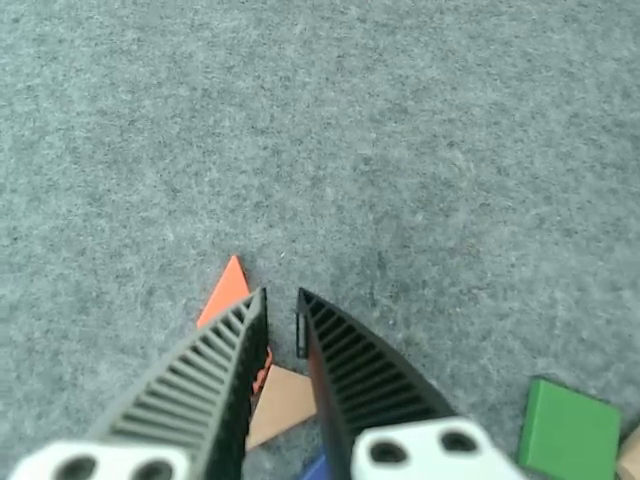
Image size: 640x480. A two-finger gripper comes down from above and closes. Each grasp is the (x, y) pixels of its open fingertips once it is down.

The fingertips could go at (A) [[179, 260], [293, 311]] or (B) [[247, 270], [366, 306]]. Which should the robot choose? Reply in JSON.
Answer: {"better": "A", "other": "finger_hits_object"}

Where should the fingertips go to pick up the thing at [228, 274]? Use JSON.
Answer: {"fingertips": [[174, 266], [283, 329]]}

